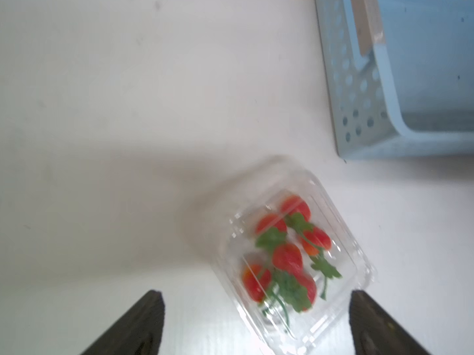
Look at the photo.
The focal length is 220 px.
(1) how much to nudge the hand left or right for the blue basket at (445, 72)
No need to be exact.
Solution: 24 centimeters to the right
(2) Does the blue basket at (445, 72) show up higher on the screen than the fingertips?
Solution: yes
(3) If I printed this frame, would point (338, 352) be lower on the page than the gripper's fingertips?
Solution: yes
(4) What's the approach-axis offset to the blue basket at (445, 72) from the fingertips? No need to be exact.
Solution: 24 centimeters
